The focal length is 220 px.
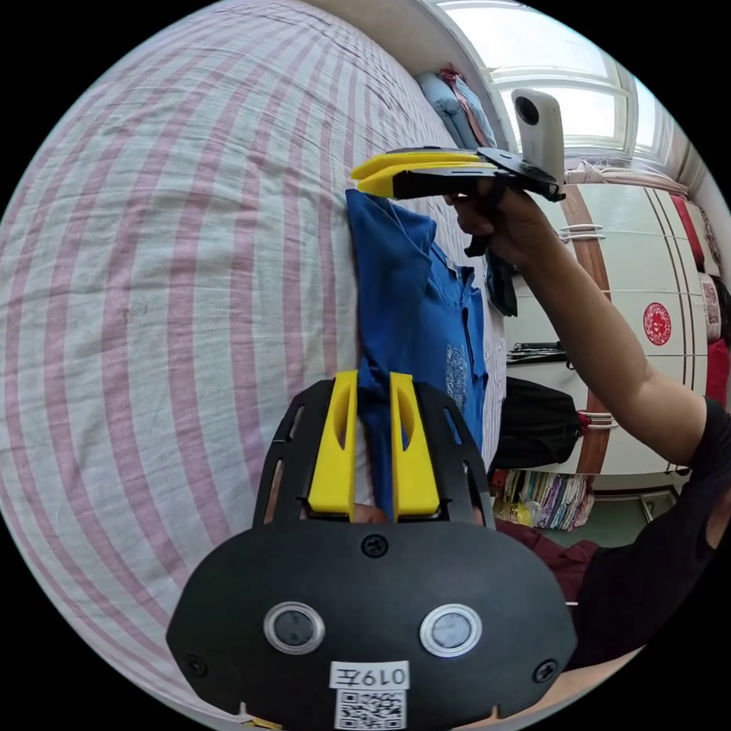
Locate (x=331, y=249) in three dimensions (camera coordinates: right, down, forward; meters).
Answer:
(-0.057, -0.196, 0.347)

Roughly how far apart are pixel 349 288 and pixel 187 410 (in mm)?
308

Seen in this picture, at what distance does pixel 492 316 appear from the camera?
1.56m

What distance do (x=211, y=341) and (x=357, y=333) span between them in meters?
0.24

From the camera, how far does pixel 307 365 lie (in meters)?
0.31

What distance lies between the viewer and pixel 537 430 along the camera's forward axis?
2608 millimetres

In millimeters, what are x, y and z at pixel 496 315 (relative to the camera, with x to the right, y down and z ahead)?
(1157, -450, 1740)

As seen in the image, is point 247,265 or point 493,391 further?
point 493,391

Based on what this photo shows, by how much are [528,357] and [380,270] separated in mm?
3546

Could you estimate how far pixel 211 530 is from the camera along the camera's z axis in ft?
0.56

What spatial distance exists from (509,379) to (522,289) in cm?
145.5

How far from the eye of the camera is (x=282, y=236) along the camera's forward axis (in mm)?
274

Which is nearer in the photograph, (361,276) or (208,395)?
(208,395)

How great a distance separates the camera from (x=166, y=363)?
0.551ft

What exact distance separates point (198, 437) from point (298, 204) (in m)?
0.35

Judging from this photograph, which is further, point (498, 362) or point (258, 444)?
point (498, 362)

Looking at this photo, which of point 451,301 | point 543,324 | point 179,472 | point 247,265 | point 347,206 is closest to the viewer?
point 179,472

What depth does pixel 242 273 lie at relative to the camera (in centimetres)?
23.5

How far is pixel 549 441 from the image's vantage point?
2.49m

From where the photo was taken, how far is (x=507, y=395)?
2878mm

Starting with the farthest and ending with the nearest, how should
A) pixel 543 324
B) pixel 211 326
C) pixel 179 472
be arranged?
pixel 543 324, pixel 211 326, pixel 179 472

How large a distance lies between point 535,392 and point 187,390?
3.63 meters

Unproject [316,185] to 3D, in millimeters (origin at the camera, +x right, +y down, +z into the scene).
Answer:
(-87, -324, 318)
